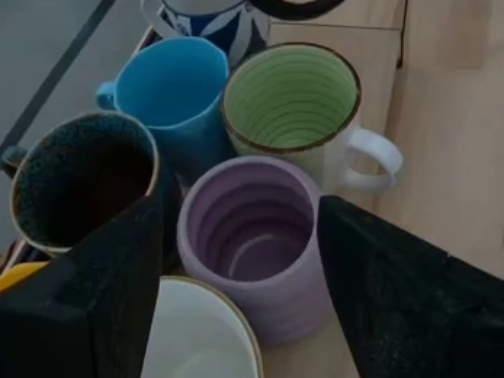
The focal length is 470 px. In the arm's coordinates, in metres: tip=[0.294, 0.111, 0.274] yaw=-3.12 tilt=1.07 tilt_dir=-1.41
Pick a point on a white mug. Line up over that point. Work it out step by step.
White mug: at (209, 12)
Spot straight below the gripper: below the image
Offset right in the image ≈ -0.036 m
Offset up in the image ≈ 0.248 m
Image right, in the arm's axes = (cos(yaw), sin(yaw)) = (cos(-3.12), sin(-3.12)) = (-1.000, -0.022)
Image up, in the arm's axes = (-sin(yaw), cos(yaw)) = (0.022, -1.000)
Move = offset right × image right + offset up × image up = -0.036 × (-1.000, -0.022) + 0.248 × (0.022, -1.000) = (0.041, -0.247) m
New position = tip + move = (0.294, 0.111) + (0.041, -0.247) = (0.335, -0.136) m
Length of the move = √(0.041² + (-0.247)²) = 0.250 m
Lined up before the move (within 0.02 m)? 0.250 ≥ 0.02, so no
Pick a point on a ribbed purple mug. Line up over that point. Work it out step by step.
Ribbed purple mug: at (249, 215)
Spot straight below the gripper: below the image
Offset right in the image ≈ -0.025 m
Offset up in the image ≈ 0.102 m
Image right, in the arm's axes = (cos(yaw), sin(yaw)) = (cos(-3.12), sin(-3.12)) = (-1.000, -0.022)
Image up, in the arm's axes = (-sin(yaw), cos(yaw)) = (0.022, -1.000)
Move = offset right × image right + offset up × image up = -0.025 × (-1.000, -0.022) + 0.102 × (0.022, -1.000) = (0.027, -0.101) m
New position = tip + move = (0.294, 0.111) + (0.027, -0.101) = (0.321, 0.010) m
Length of the move = √(0.027² + (-0.101)²) = 0.105 m
Lined up before the move (within 0.02 m)? 0.105 ≥ 0.02, so no
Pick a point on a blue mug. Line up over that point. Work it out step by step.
Blue mug: at (164, 90)
Spot straight below the gripper: below the image
Offset right in the image ≈ -0.083 m
Offset up in the image ≈ 0.217 m
Image right, in the arm's axes = (cos(yaw), sin(yaw)) = (cos(-3.12), sin(-3.12)) = (-1.000, -0.022)
Image up, in the arm's axes = (-sin(yaw), cos(yaw)) = (0.022, -1.000)
Move = offset right × image right + offset up × image up = -0.083 × (-1.000, -0.022) + 0.217 × (0.022, -1.000) = (0.088, -0.215) m
New position = tip + move = (0.294, 0.111) + (0.088, -0.215) = (0.382, -0.104) m
Length of the move = √(0.088² + (-0.215)²) = 0.232 m
Lined up before the move (within 0.02 m)? 0.232 ≥ 0.02, so no
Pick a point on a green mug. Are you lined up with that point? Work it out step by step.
Green mug: at (291, 98)
Spot straight below the gripper: below the image
Offset right in the image ≈ 0.014 m
Offset up in the image ≈ 0.176 m
Image right, in the arm's axes = (cos(yaw), sin(yaw)) = (cos(-3.12), sin(-3.12)) = (-1.000, -0.022)
Image up, in the arm's axes = (-sin(yaw), cos(yaw)) = (0.022, -1.000)
Move = offset right × image right + offset up × image up = 0.014 × (-1.000, -0.022) + 0.176 × (0.022, -1.000) = (-0.010, -0.176) m
New position = tip + move = (0.294, 0.111) + (-0.010, -0.176) = (0.284, -0.065) m
Length of the move = √((-0.010)² + (-0.176)²) = 0.176 m
Lined up (within 0.02 m)? 0.176 ≥ 0.02, so no
